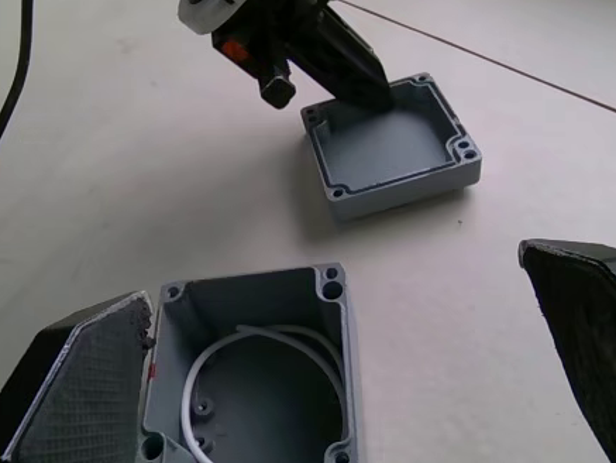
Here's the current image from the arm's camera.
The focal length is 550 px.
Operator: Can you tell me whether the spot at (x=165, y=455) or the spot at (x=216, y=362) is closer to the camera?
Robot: The spot at (x=165, y=455).
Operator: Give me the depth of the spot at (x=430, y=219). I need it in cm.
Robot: 26.0 centimetres.
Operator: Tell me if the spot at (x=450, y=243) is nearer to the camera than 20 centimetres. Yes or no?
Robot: No.
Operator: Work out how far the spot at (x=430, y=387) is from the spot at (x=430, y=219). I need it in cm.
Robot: 8.3 centimetres.
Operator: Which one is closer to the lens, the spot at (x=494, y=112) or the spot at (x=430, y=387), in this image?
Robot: The spot at (x=430, y=387).
